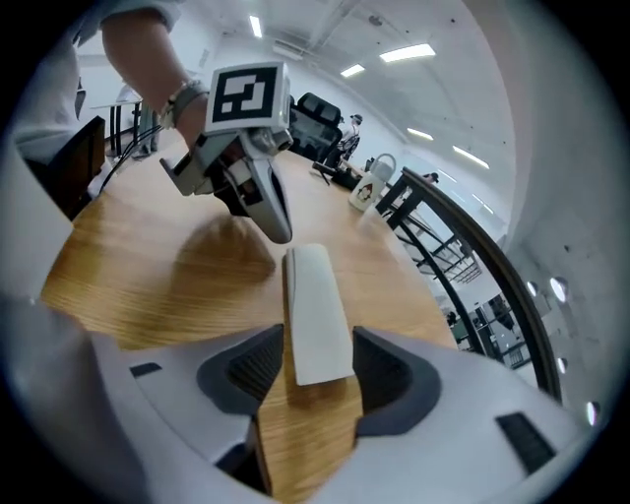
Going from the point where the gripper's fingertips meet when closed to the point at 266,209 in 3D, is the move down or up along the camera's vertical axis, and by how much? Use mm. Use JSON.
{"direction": "up", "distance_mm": 98}

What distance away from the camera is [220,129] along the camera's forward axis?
8.6cm

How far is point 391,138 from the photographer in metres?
4.38

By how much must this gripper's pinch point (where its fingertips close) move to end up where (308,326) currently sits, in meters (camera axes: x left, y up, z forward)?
(0.002, -0.022, 0.032)

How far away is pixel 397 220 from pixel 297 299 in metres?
0.76

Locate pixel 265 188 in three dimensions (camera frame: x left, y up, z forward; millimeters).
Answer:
(52, 64, 136)

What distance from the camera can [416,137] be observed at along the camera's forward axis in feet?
13.47

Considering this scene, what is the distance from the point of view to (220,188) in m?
0.15

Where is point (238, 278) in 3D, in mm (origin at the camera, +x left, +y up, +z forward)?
(89, -30, 155)

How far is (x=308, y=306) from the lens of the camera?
6.00 inches

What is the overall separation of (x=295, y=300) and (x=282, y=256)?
7.5 cm

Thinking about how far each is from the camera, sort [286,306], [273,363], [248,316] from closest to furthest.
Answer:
[273,363]
[248,316]
[286,306]

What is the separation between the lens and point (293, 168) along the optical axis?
0.48m

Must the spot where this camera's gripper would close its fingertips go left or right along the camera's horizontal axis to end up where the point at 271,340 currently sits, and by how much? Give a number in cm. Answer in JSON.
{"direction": "left", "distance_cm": 2.3}

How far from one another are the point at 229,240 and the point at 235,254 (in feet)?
0.08

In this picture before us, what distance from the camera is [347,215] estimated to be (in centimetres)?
42.9

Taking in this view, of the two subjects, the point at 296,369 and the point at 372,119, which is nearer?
the point at 296,369

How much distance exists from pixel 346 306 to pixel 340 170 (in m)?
0.58

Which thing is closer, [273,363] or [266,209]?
[273,363]

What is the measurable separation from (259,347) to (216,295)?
9.4 cm

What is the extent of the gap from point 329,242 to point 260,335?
0.741ft

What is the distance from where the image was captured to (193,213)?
17.3 cm

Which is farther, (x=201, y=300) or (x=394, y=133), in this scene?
(x=394, y=133)

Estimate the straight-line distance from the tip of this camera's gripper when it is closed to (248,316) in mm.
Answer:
69

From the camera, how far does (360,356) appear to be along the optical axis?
3.17 inches

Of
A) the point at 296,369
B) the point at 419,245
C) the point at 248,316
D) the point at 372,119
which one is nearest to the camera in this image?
the point at 296,369

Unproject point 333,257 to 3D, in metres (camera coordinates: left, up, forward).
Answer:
(-0.028, -0.010, 0.263)
